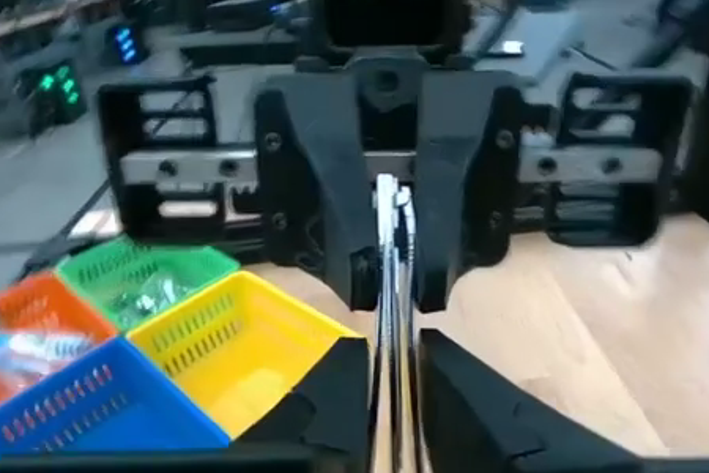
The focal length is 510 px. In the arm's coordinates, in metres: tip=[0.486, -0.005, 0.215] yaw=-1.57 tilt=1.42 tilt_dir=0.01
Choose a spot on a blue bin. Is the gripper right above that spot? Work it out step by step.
Blue bin: at (106, 407)
Going straight down, the gripper lands at: (393, 346)
Gap right in the image: about -0.213 m
Gap up in the image: about 0.194 m, ignoring height (the point only appears below the landing spot because of the viewpoint)
Image right, in the arm's axes = (cos(yaw), sin(yaw)) = (cos(-1.57), sin(-1.57)) = (0.001, -1.000)
Image up, in the arm's axes = (-sin(yaw), cos(yaw)) = (1.000, 0.001)
Move = gap right * image right + gap up * image up = -0.213 * (0.001, -1.000) + 0.194 * (1.000, 0.001) = (0.194, 0.213) m
New position = tip + move = (0.486, -0.005) + (0.194, 0.213) = (0.680, 0.208) m
Length of the move = sqrt(0.194^2 + 0.213^2) = 0.288 m
Lined up (within 0.02 m)? 0.288 >= 0.02, so no
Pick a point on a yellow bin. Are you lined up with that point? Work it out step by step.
Yellow bin: at (238, 341)
Going straight down, the gripper lands at: (393, 346)
Gap right in the image: about -0.128 m
Gap up in the image: about 0.272 m
Image right, in the arm's axes = (cos(yaw), sin(yaw)) = (cos(-1.57), sin(-1.57)) = (0.001, -1.000)
Image up, in the arm's axes = (-sin(yaw), cos(yaw)) = (1.000, 0.001)
Move = gap right * image right + gap up * image up = -0.128 * (0.001, -1.000) + 0.272 * (1.000, 0.001) = (0.272, 0.128) m
New position = tip + move = (0.486, -0.005) + (0.272, 0.128) = (0.758, 0.123) m
Length of the move = sqrt(0.272^2 + 0.128^2) = 0.301 m
Lined up (within 0.02 m)? 0.301 >= 0.02, so no
